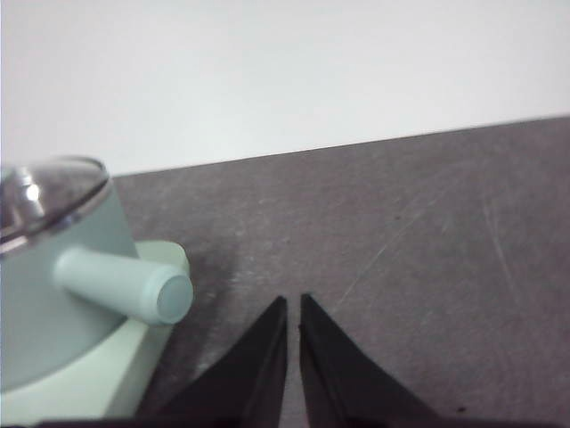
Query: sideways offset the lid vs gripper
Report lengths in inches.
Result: Looks like 8.0 in left.
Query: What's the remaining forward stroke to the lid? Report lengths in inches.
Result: Around 8.1 in to go.
